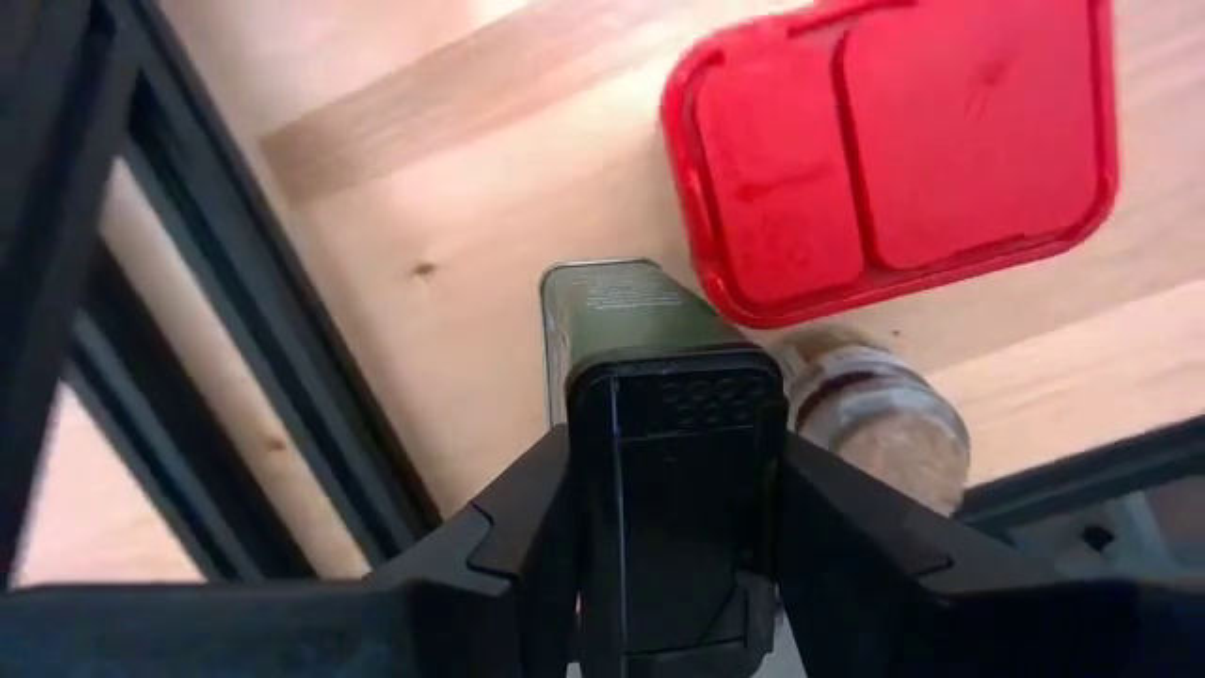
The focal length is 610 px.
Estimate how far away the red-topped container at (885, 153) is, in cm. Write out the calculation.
True size ≈ 6.7 cm
Edge pixels: (681, 193), (1114, 85)
Size in pixels = √((1114 - 681)² + (193 - 85)²) = 446 px
Depth = focal length × true size / size in pixels = 610 × 6.7 / 446 = 9.2 cm
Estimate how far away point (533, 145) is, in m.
0.175
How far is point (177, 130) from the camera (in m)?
0.164
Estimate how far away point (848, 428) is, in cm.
13.3
